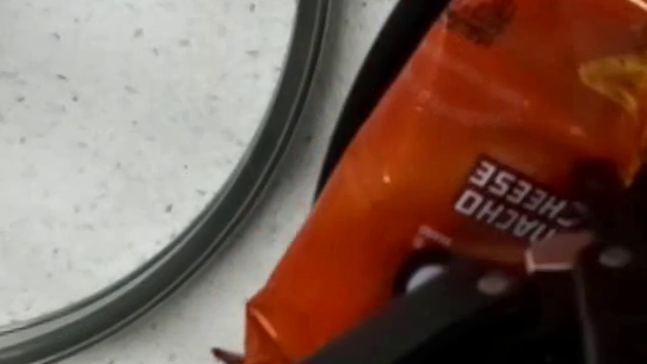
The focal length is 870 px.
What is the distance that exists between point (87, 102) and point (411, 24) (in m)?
0.118

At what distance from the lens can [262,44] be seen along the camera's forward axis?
0.240 metres

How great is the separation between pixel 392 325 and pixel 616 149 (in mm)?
62

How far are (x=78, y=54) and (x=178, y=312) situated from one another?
0.082 m

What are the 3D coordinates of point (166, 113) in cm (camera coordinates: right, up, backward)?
(-4.3, 1.9, -25.2)

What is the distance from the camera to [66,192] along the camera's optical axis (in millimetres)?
266

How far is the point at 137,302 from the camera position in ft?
0.882

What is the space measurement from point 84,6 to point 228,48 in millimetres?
40

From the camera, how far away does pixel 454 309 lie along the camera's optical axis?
0.370 feet

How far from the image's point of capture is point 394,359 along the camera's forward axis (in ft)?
0.342

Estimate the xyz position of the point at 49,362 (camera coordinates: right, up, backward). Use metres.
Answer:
(-0.077, -0.051, -0.269)

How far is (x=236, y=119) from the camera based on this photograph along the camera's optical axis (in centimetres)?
24.9

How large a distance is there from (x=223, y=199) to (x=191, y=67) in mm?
38

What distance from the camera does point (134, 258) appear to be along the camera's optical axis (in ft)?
0.887

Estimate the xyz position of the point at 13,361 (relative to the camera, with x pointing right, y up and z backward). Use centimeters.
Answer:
(-9.1, -5.3, -28.4)

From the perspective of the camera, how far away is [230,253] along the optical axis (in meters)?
0.265

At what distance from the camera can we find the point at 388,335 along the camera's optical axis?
0.109 metres
